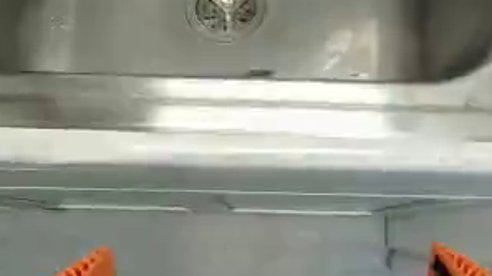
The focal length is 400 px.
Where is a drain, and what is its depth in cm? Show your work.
Position in the image: (226, 12)
Opposite edges: (189, 9), (262, 9)
Apparent span = 262 − 189 = 73 px
Real span ≈ 9.9 cm
Distance = focal length × real span ÷ apparent span = 400 × 9.9 ÷ 73 = 54.2 cm
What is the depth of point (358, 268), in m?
1.14
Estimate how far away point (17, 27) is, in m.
0.48
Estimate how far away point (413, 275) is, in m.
1.13
